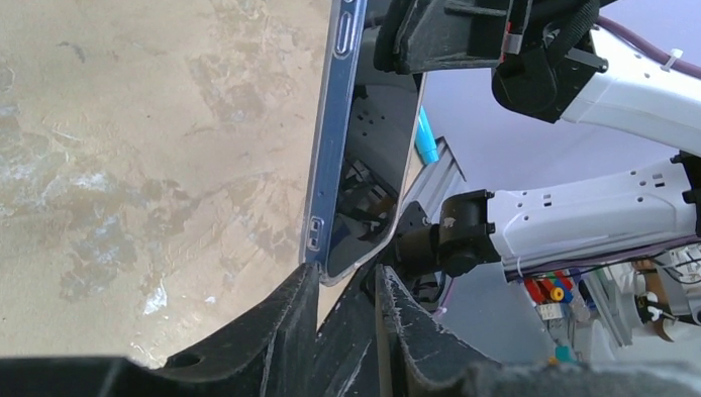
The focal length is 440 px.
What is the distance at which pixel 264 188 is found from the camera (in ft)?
1.50

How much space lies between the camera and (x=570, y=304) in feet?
3.28

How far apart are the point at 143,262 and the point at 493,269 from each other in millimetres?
650

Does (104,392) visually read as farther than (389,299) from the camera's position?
No

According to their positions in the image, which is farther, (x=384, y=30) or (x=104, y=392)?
(x=384, y=30)

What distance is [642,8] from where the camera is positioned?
0.58 meters

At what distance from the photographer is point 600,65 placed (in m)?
0.29

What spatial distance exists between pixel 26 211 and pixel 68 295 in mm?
62

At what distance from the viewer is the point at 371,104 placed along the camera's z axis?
0.504ft

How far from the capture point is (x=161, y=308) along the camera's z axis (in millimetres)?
345

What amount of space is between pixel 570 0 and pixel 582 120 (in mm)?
98

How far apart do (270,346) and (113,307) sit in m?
0.29

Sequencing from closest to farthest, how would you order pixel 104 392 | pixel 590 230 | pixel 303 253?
1. pixel 104 392
2. pixel 303 253
3. pixel 590 230

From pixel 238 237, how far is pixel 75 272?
140mm

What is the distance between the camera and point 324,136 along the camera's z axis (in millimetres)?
137

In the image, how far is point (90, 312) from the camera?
1.011 feet

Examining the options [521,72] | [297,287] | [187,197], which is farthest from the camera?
[187,197]

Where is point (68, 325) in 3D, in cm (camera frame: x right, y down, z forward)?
(-18.9, 8.5, 29.6)

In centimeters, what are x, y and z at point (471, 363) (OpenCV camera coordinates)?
(1.9, 2.6, 6.8)

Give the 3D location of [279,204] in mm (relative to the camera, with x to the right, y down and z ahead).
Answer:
(-76, 7, 469)

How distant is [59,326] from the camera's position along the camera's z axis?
29.2cm

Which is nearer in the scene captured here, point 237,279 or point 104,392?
point 104,392

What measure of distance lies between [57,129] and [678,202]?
521 mm
